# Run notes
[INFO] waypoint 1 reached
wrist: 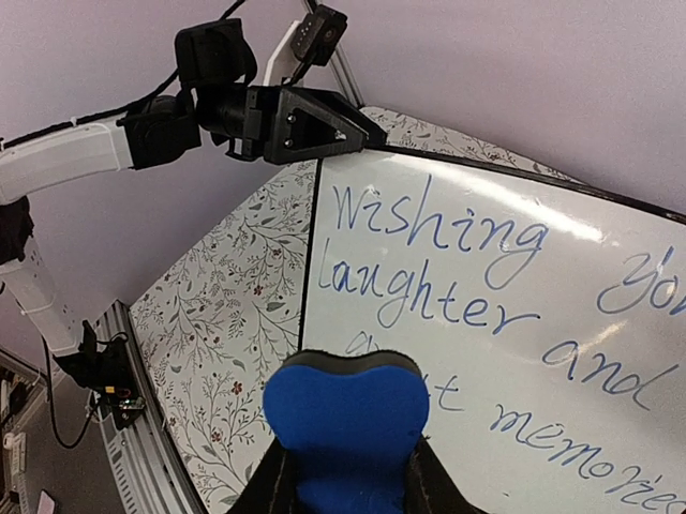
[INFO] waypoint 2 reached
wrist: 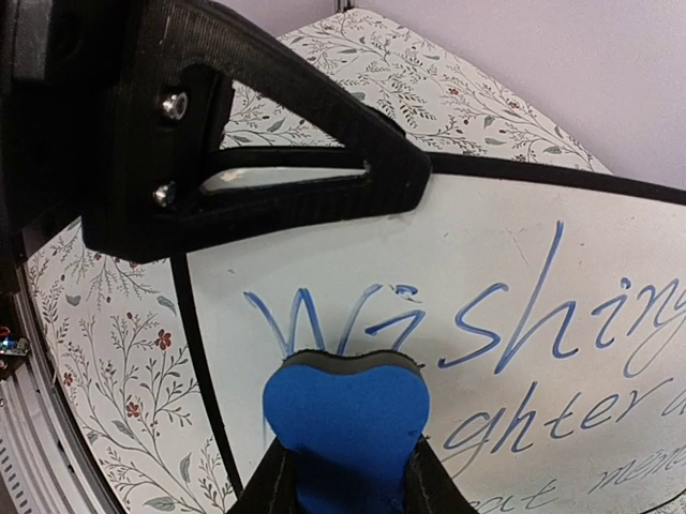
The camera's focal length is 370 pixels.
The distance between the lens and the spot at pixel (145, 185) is 73mm.
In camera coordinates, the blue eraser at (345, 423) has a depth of 77mm.
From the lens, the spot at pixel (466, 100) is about 467mm away.
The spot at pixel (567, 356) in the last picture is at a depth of 116mm.
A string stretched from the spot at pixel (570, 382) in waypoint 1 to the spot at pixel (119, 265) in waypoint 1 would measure 803mm.
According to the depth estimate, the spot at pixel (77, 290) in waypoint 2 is 339mm from the camera.
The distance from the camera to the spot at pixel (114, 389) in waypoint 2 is 293mm.
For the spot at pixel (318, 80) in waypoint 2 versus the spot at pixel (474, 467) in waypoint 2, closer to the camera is the spot at pixel (318, 80) in waypoint 2.
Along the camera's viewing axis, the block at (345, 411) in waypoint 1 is 78mm out.
